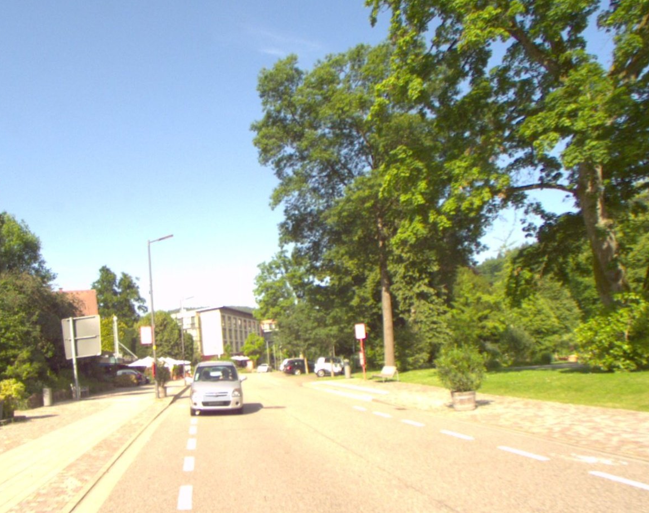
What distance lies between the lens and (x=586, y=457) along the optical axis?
8.76 meters

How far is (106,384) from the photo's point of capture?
32178 millimetres

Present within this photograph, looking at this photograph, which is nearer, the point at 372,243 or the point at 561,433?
the point at 561,433

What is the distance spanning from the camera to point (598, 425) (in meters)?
11.4

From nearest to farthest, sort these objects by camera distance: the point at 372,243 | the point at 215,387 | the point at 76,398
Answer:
the point at 215,387, the point at 76,398, the point at 372,243

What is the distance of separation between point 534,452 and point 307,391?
679 inches

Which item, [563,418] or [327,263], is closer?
[563,418]

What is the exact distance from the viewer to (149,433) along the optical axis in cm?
1127

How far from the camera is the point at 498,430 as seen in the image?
1129 centimetres

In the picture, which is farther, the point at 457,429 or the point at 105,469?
the point at 457,429

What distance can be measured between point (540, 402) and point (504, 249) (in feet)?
129

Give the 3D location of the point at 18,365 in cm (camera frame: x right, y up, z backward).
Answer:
(-1245, -416, -1809)

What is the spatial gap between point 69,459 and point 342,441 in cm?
542

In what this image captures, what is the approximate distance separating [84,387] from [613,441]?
84.8ft

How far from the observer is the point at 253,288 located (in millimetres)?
78732

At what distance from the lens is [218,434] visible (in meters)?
11.1

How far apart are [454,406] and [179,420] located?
7.54 meters

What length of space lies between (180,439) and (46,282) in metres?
29.4

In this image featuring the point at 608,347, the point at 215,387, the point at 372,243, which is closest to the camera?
the point at 215,387

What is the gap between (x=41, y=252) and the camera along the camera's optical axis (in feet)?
116

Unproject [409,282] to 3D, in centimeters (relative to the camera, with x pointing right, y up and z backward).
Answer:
(794, -310, -5666)

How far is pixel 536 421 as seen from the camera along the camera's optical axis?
1228cm

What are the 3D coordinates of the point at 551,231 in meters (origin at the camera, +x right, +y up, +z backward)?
(8.59, 0.66, -24.07)
